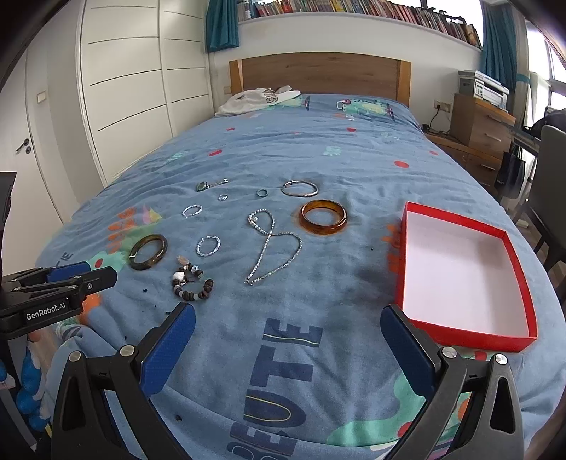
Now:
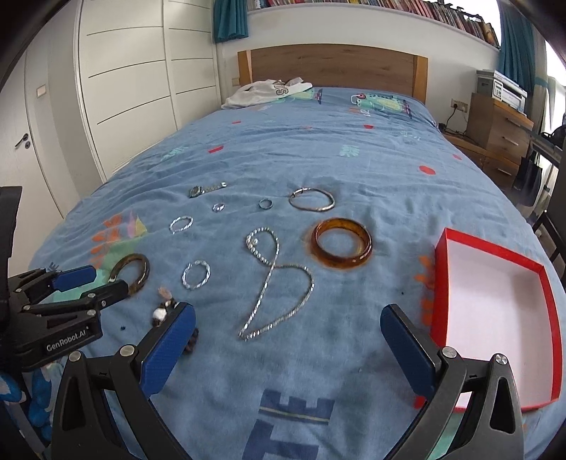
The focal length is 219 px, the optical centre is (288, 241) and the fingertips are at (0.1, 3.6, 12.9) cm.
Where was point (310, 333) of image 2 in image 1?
[300, 277]
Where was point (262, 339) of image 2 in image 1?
[263, 283]
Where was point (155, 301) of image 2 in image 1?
[174, 267]
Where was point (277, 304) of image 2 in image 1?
[274, 259]
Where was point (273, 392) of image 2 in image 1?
[274, 320]
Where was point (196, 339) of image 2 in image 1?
[211, 287]
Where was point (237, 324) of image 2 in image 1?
[243, 275]
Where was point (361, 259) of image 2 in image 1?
[338, 227]
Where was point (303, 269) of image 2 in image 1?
[293, 235]
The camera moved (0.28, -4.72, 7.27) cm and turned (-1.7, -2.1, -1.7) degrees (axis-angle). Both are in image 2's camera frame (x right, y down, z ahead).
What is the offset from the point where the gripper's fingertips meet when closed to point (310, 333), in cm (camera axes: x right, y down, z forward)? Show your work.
In image 1: (300, 277)
Lens distortion: too large to triangulate
Depth by eye ≈ 18.2 cm
Right of the camera ≈ 2.0 cm
Down from the camera ≈ 8.2 cm
Offset = (right, down, depth) - fingertips = (2.0, 8.2, 18.2) - (0.1, 3.6, 12.9) = (1.9, 4.6, 5.3) cm
Between the fingers? no
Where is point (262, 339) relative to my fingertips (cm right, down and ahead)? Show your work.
In image 1: (263, 283)
Lens distortion: too large to triangulate
Depth by eye ≈ 18.2 cm
Right of the camera ≈ -2.3 cm
Down from the camera ≈ 8.9 cm
Offset = (right, down, depth) - fingertips = (-2.3, 8.9, 18.2) - (0.1, 3.6, 12.9) = (-2.4, 5.3, 5.3) cm
Between the fingers? no
